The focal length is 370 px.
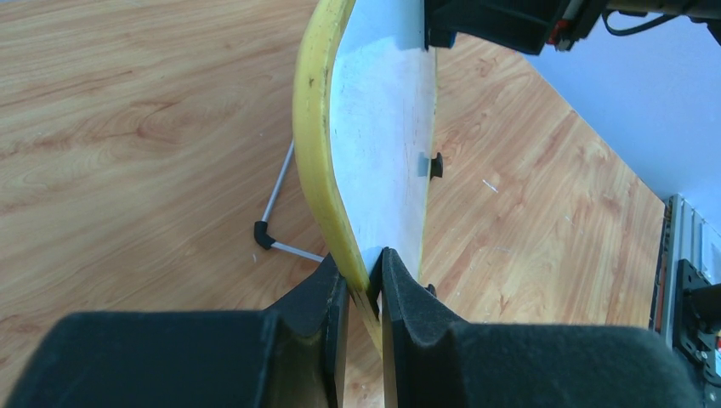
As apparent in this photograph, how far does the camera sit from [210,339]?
3.3 centimetres

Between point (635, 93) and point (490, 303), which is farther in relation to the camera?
point (635, 93)

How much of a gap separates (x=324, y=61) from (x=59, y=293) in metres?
0.246

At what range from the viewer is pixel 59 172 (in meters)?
0.256

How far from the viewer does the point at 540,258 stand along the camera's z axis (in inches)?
18.06

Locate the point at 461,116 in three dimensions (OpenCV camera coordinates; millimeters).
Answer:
(134, -131, 522)

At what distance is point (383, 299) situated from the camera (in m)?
0.107

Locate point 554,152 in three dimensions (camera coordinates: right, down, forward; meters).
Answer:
(0.310, -0.091, 0.602)

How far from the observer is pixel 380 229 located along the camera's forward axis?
140 mm

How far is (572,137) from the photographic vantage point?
658mm

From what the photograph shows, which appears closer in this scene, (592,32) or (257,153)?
(257,153)

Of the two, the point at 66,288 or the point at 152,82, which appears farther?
the point at 152,82

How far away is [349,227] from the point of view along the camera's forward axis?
10.0cm

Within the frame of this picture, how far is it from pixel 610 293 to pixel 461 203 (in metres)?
0.257

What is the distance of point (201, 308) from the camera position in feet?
0.853

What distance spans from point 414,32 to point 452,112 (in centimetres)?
30.8

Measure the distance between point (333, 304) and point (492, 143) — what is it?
49.5 cm

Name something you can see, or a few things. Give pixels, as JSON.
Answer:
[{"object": "wire stand", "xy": [261, 234]}]
